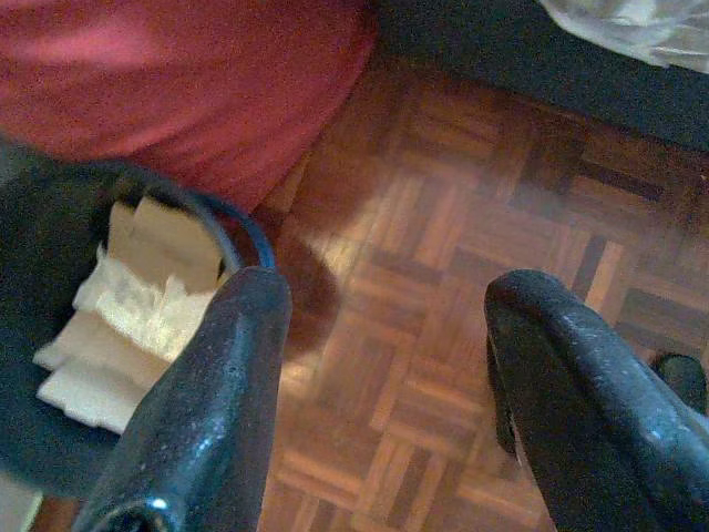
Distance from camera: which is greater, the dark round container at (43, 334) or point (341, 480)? point (341, 480)
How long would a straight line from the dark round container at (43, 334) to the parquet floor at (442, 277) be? 49.6 centimetres
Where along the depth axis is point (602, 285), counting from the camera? 62.5 centimetres
